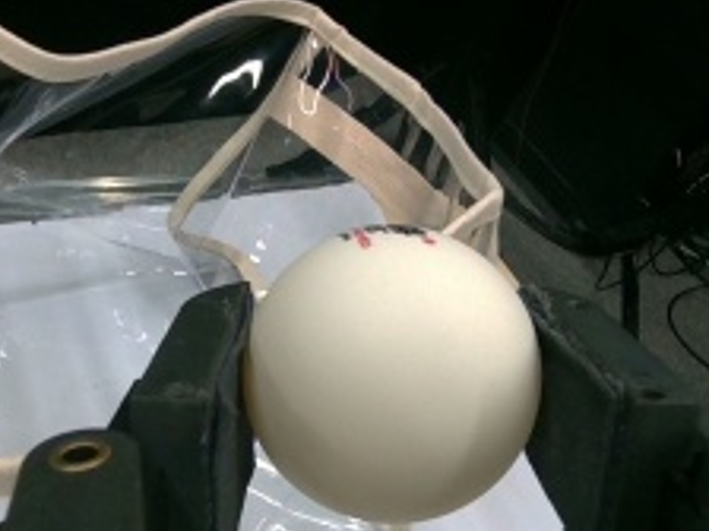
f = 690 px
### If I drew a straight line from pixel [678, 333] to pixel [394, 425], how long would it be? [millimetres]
1598 mm

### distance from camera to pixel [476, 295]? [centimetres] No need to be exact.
8 cm

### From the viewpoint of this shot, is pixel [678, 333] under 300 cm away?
Yes

